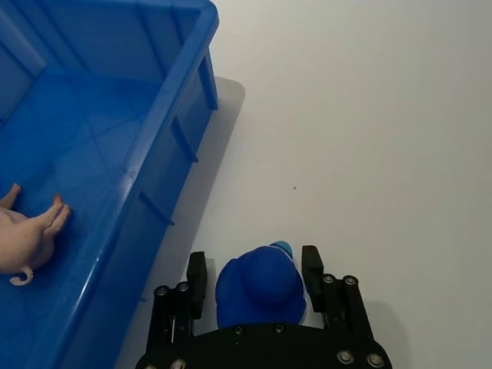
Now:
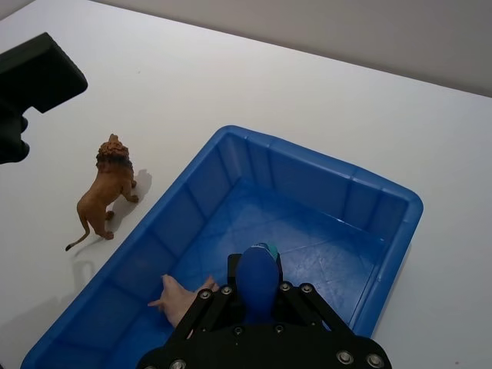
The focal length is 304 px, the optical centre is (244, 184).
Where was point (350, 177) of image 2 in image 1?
[137, 1]
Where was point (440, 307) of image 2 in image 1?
[278, 141]
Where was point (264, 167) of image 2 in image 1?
[55, 34]
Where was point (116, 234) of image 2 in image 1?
out of view
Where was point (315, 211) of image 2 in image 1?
[137, 80]
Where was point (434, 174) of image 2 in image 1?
[265, 20]
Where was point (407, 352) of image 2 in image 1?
[248, 191]
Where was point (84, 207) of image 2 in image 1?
out of view
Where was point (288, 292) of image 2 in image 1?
on the gripper
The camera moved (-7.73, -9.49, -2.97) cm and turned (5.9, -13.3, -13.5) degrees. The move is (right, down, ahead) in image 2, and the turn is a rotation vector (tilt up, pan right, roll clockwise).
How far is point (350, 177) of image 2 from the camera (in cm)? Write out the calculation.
In image 1: (137, 1)
Lens distortion: small
Without the rotation = (137, 1) rotated by (-5.9, 13.3, 13.5) degrees = (252, 37)
Shift in y = 37 − 177 = -140 px
Pixels from centre = 37 − 184 = -147 px
Depth = (focal length × move down − pixels from centre × move ahead) ÷ shift = (304 × (-9.49) − (-147) × (-2.97)) ÷ (-140) = (-2884.96 − 436.59) ÷ (-140) = -3321.55 ÷ (-140) = 23.7 cm
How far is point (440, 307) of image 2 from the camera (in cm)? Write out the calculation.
In image 1: (278, 141)
Lens distortion: small
Without the rotation = (278, 141) rotated by (-5.9, 13.3, 13.5) degrees = (358, 189)
Shift in y = 189 − 307 = -118 px
Pixels from centre = 189 − 184 = 5 px
Depth = (focal length × move down − pixels from centre × move ahead) ÷ shift = (304 × (-9.49) − 5 × (-2.97)) ÷ (-118) = (-2884.96 − (-14.85)) ÷ (-118) = -2870.11 ÷ (-118) = 24.3 cm
